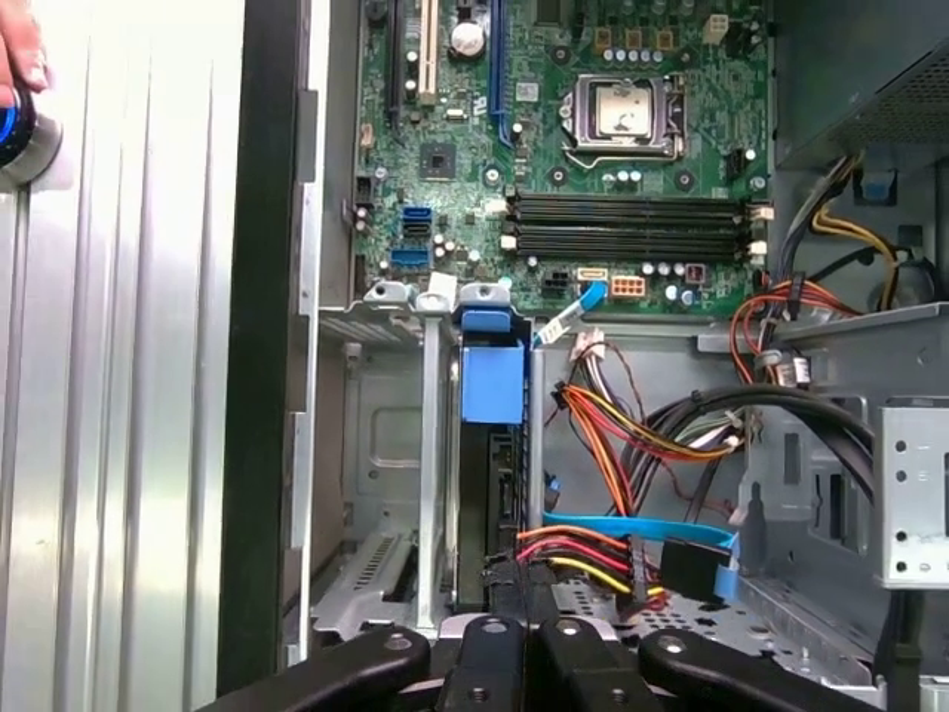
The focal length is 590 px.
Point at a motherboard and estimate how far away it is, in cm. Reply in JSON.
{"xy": [555, 147], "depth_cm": 35.3}
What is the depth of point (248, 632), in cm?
18.4
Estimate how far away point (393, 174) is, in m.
0.35
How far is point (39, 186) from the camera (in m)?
0.37
